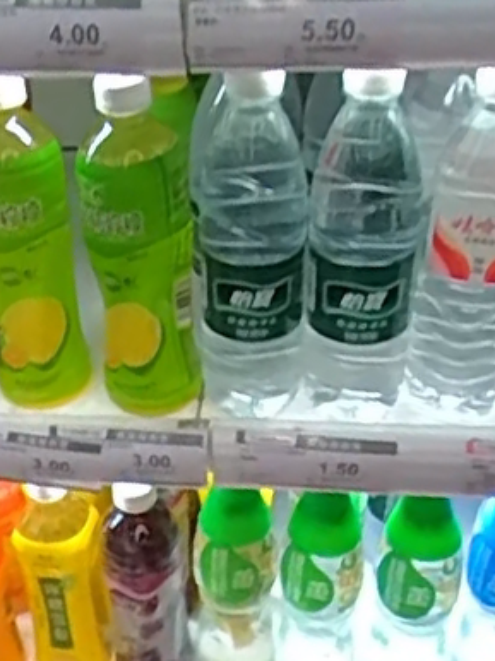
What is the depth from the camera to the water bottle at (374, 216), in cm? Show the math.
Opposite edges: (372, 68), (363, 401)
Actual span across the view ≈ 19.1 cm
Apparent span = √((372 - 363)² + (401 - 68)²) = 333 px
Focal length ≈ 950 px
Distance from the camera = focal length × actual span / apparent span = 950 × 19.1 / 333 = 54.5 cm
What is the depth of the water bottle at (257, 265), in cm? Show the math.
Opposite edges: (248, 70), (248, 417)
Actual span across the view ≈ 20.7 cm
Apparent span = 417 - 70 = 347 px
Distance from the camera = focal length × actual span / apparent span = 950 × 20.7 / 347 = 56.7 cm
